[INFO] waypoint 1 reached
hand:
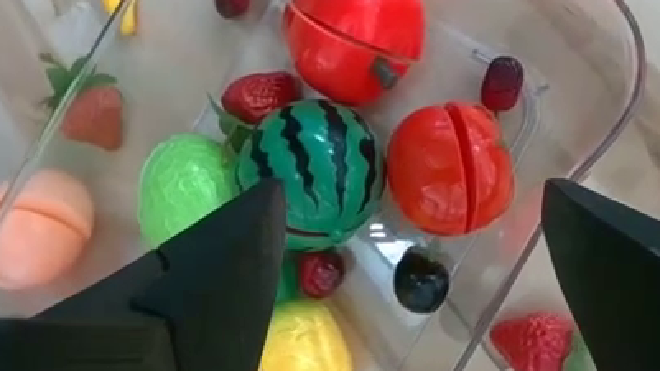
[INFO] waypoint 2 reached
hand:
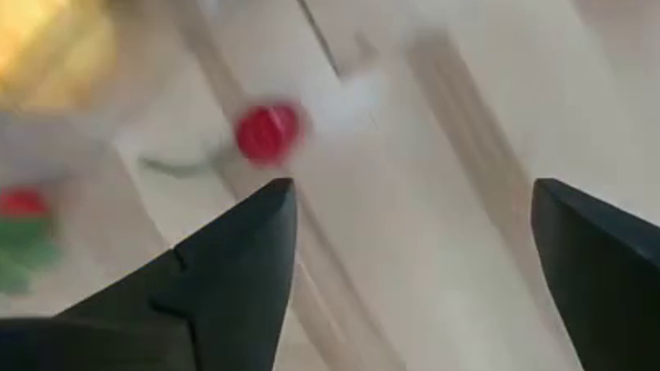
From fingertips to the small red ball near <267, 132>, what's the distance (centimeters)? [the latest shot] 8.9
